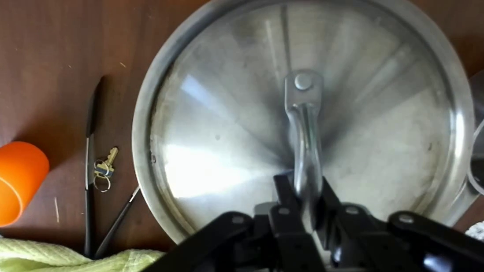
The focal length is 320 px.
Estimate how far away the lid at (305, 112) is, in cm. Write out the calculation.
Real size ~ 18.3 cm
Edge pixels: (134, 125), (470, 100)
Size in pixels = sqrt((470 - 134)**2 + (125 - 100)**2) = 337 px
Distance from the camera = focal length * real size / size in pixels = 320 * 18.3 / 337 = 17.4 cm
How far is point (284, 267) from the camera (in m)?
0.089
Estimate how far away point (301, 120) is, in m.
0.162
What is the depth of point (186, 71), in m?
0.174
